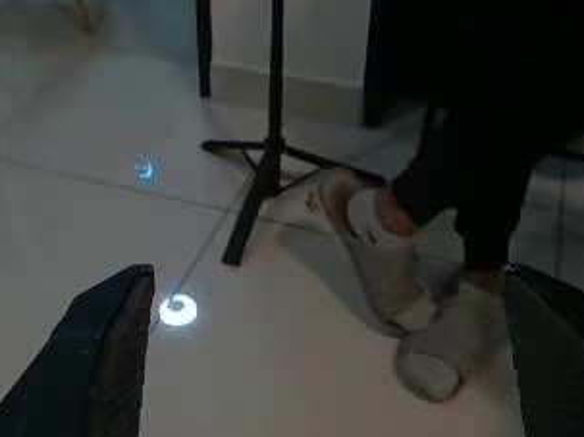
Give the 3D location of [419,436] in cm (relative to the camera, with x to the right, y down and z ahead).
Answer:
(15.4, 26.6, 98.9)

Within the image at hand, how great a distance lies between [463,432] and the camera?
39.24 inches

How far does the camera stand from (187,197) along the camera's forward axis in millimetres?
1326

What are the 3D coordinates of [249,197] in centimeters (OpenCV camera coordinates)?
(-6.8, -3.4, 124.1)

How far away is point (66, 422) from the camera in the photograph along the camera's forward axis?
0.240 feet

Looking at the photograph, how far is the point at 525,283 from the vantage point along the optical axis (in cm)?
10.8

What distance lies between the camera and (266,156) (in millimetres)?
1261

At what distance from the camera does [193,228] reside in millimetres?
1264

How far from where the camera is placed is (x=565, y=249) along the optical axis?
126.1 cm

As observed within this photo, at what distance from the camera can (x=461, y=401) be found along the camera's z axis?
3.381 ft

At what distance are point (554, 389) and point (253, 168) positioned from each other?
130.6 centimetres

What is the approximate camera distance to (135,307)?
0.10 meters

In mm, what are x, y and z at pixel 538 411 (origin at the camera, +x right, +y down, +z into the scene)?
(30, 23, 99)
